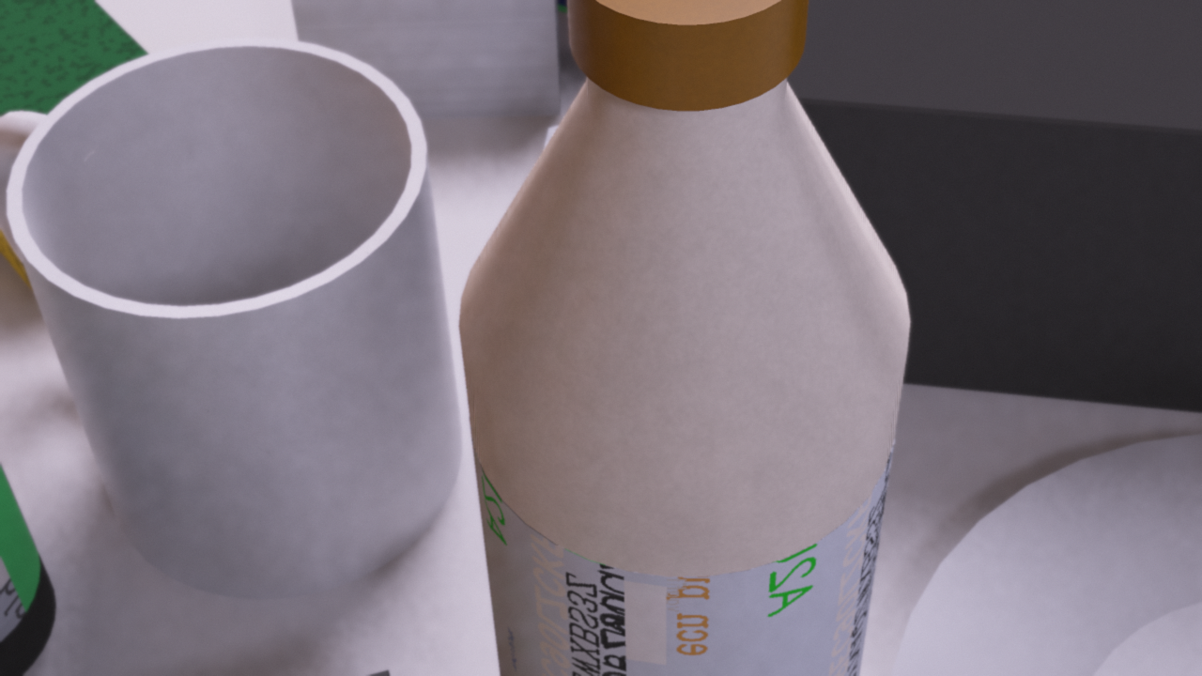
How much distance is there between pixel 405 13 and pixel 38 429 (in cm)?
14.8

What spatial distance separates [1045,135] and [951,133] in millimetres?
20

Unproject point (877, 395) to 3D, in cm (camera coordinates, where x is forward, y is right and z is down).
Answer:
(25.2, 3.9, 0.8)

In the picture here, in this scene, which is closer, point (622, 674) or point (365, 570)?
point (622, 674)

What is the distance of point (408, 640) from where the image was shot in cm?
40.1

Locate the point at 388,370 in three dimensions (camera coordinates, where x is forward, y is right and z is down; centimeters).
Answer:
(37.6, -4.4, 0.7)

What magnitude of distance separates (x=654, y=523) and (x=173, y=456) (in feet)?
0.514

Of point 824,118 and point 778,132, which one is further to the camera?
point 824,118

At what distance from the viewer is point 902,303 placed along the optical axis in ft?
0.861

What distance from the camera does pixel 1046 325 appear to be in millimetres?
425

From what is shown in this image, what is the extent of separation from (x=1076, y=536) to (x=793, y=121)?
0.650 ft

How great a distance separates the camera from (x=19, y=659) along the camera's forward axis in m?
0.393

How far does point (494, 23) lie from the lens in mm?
497

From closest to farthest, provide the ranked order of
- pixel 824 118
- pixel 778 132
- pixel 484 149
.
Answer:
1. pixel 778 132
2. pixel 824 118
3. pixel 484 149

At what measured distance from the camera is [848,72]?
39.3cm

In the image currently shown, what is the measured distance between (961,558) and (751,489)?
16.3 cm

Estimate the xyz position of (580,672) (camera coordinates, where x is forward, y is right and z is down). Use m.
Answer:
(0.286, -0.003, 0.053)

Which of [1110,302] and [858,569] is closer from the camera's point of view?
[858,569]

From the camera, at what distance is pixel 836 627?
11.28 inches

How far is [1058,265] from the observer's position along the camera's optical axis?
1.346 feet

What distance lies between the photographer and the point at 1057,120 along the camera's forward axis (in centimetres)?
38.1

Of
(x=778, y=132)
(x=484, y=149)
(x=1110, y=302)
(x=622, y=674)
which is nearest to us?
(x=778, y=132)

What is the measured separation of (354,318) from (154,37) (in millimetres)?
229
